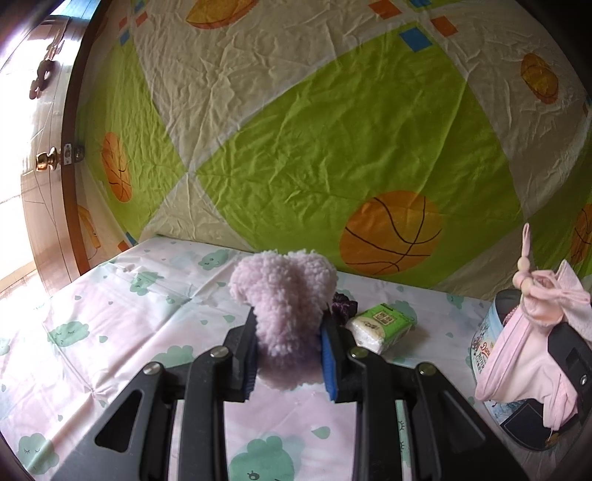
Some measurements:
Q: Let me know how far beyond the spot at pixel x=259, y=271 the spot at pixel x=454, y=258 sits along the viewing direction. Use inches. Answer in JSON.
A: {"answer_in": 7.3}
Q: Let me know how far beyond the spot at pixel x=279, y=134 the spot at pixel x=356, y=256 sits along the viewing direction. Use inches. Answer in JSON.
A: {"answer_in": 2.6}
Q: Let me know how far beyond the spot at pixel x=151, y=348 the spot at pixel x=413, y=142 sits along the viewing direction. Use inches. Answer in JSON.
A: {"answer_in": 1.8}
